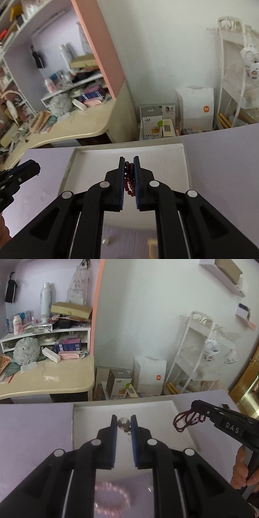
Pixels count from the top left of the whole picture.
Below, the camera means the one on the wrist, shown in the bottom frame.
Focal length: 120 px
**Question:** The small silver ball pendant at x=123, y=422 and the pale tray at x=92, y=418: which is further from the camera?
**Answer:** the pale tray

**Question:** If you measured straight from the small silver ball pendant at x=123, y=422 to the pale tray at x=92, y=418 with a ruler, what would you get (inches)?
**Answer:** 7.3 inches

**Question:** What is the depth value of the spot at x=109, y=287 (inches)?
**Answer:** 19.1 inches

